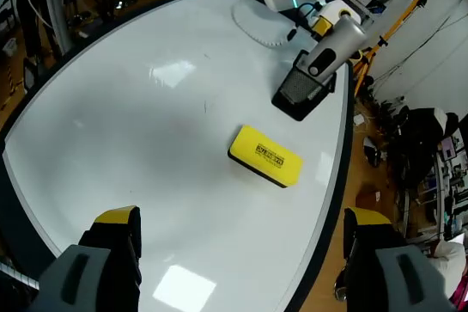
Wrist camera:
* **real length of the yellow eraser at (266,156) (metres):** 0.117
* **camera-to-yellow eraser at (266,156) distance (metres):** 0.267
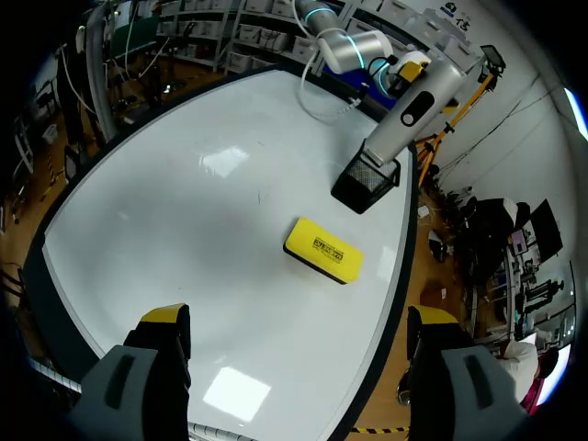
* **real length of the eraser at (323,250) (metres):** 0.119
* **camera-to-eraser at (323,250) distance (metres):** 0.267
